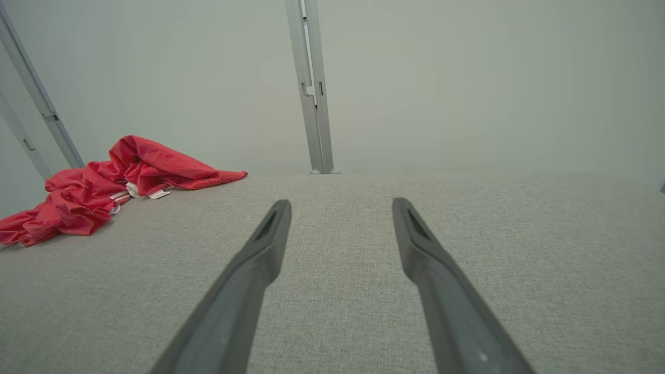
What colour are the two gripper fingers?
Dark grey
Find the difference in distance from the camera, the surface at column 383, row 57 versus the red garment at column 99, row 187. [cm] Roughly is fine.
21 centimetres
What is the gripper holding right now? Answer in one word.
Nothing
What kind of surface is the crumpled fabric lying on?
A grey, fabric-like flat surface
